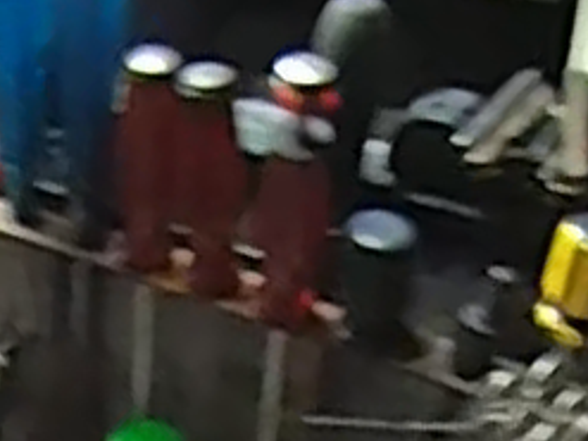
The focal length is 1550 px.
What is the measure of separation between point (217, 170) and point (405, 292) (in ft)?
0.266

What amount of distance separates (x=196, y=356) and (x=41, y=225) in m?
0.085

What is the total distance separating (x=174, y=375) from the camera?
65.4 cm

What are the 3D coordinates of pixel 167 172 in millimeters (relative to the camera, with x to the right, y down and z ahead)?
(-47, -18, 576)

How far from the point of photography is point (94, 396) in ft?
2.244

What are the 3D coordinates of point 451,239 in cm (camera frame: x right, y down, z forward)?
(5.7, 0.7, 57.9)

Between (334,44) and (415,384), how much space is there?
0.423ft

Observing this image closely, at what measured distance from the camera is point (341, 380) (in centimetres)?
62.0

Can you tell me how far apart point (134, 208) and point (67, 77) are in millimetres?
57

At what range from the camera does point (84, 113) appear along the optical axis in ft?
1.954

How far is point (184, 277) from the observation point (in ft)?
1.986

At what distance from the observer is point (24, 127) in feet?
1.965

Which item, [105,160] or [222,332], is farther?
[222,332]

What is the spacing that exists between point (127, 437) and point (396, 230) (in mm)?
155

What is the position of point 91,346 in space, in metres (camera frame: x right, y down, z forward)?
(-0.086, 0.054, 0.655)

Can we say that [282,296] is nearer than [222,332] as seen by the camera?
Yes

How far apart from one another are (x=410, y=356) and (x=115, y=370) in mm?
144

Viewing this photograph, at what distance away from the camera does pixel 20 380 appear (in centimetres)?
70.3

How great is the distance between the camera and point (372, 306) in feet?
1.858

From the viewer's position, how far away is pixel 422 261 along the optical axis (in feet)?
1.899
